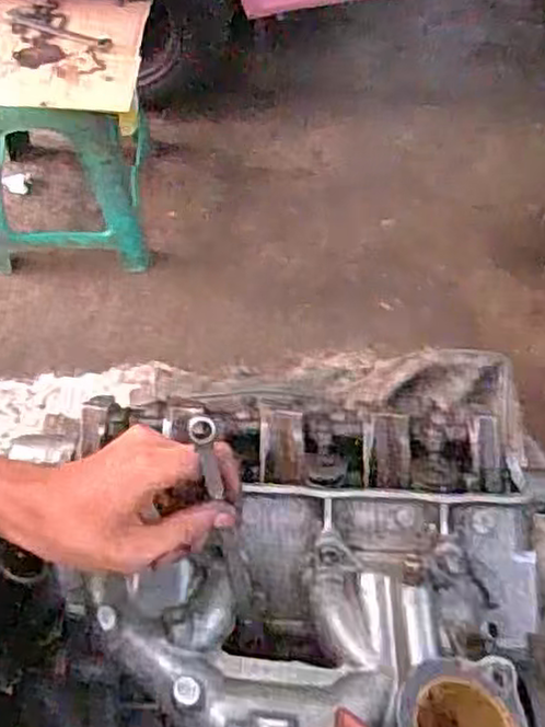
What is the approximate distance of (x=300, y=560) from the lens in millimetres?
543

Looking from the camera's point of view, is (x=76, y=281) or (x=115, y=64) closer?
(x=115, y=64)

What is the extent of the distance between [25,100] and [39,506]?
0.807 metres

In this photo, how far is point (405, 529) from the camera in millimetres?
537

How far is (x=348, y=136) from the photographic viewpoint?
5.190ft

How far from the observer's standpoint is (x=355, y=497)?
53.1 centimetres

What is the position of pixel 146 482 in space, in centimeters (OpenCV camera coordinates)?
(-7.2, 6.4, 43.1)

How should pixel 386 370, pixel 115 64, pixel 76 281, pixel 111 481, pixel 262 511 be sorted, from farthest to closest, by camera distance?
1. pixel 76 281
2. pixel 115 64
3. pixel 386 370
4. pixel 262 511
5. pixel 111 481

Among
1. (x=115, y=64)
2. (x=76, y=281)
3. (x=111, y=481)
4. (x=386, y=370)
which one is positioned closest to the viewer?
(x=111, y=481)

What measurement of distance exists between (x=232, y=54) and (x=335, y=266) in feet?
1.550

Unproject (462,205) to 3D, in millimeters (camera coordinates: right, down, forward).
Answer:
(385, -333, 1595)

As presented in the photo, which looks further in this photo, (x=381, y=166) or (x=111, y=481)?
(x=381, y=166)

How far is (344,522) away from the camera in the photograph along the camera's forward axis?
0.534 meters

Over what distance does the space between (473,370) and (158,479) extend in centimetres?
44.0

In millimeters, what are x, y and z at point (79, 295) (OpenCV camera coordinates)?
(-391, -136, 1474)

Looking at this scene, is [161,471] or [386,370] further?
[386,370]

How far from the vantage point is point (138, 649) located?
0.479 meters

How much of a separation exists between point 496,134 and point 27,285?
1050 millimetres

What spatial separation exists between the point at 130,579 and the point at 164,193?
1.135m

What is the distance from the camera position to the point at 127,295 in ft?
4.879

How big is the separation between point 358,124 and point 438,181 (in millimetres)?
203

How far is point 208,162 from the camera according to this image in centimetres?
154.6

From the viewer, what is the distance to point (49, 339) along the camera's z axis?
1447 millimetres
